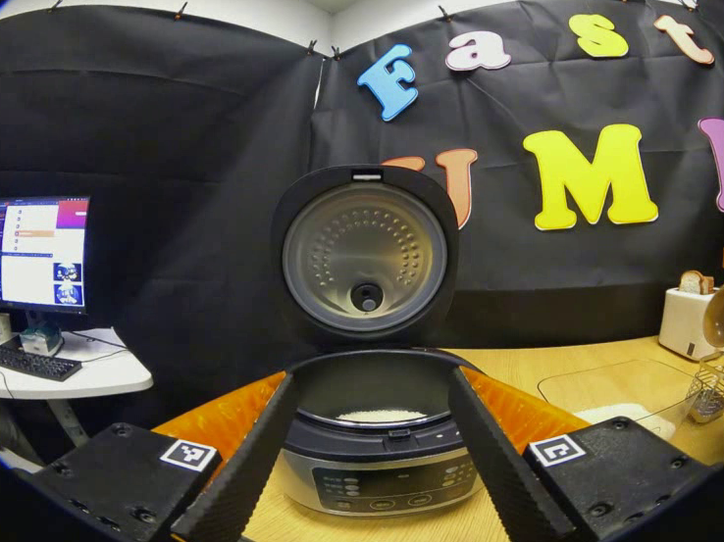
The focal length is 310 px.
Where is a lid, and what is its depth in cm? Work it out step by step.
Pixel: (362, 219)
Edge pixels: (276, 255), (454, 255)
Span in pixels = 454 − 276 = 178 px
Physical span ≈ 19.5 cm
Distance = focal length × physical span ÷ span in pixels = 310 × 19.5 ÷ 178 = 34.0 cm
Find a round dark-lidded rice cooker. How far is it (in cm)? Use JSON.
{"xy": [375, 461], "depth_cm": 14.1}
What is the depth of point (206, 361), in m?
0.804
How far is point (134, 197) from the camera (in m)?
0.686
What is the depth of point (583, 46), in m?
0.560
